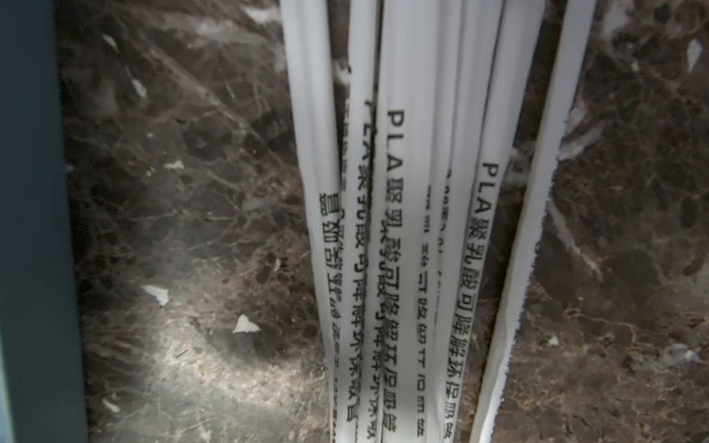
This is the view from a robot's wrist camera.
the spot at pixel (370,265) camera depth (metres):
0.113
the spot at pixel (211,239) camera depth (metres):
0.108
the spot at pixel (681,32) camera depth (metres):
0.126
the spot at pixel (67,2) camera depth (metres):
0.092
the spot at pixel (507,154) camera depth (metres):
0.115
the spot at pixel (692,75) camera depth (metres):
0.129
